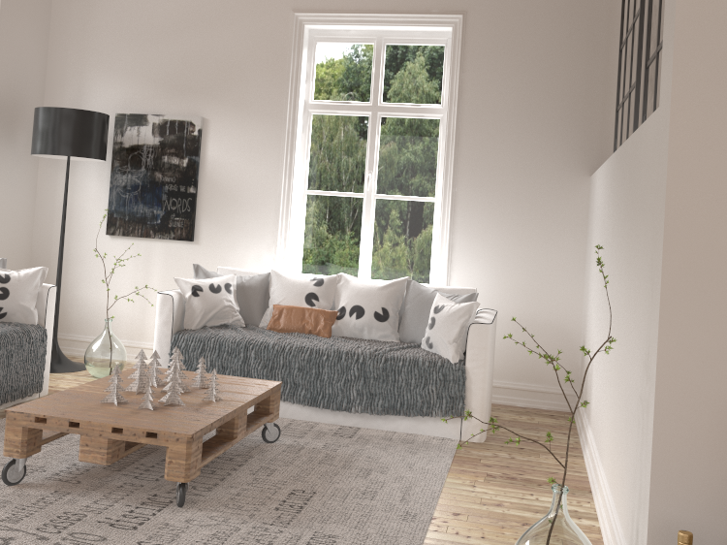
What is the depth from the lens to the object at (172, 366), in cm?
410.7
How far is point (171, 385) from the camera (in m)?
3.608
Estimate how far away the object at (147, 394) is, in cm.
354.2
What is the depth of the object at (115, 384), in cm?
359.9
